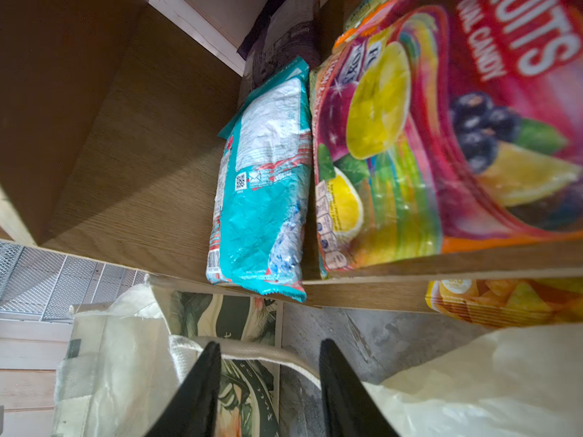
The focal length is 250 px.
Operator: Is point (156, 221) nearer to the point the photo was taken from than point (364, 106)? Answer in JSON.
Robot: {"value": false}
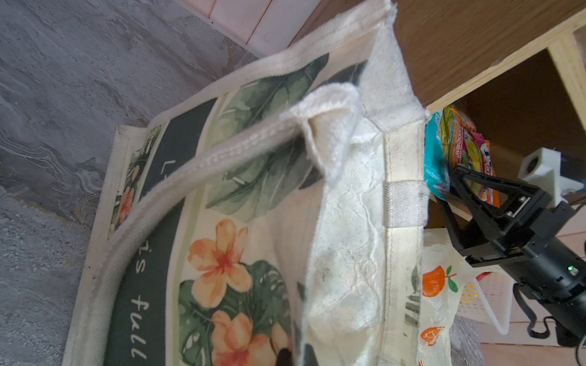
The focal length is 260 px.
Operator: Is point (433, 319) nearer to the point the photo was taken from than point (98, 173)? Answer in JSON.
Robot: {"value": false}
